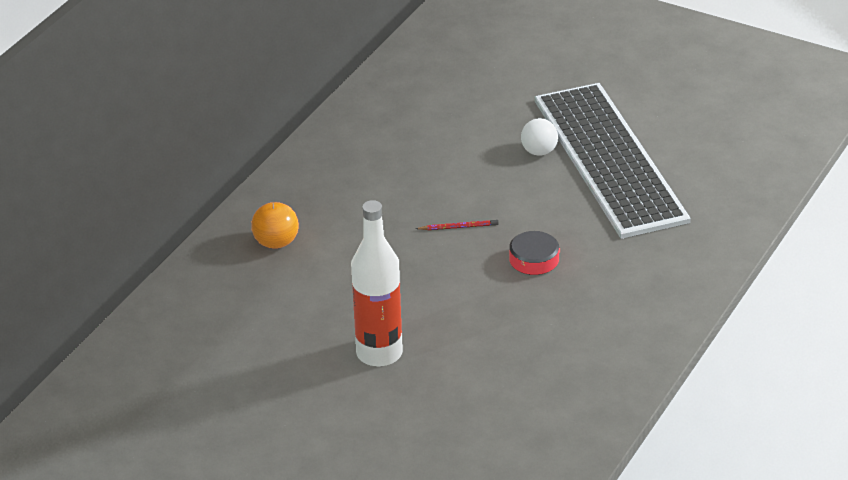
Compute the depth of the bottle @ (376, 293) in camera coordinates.
357 cm
Does the spot at pixel (627, 186) fall at a range of less than 200 cm from the camera?
no
camera to the keyboard @ (612, 161) distance pls
405 cm
What is the depth value of the pencil @ (459, 225)?
394 cm
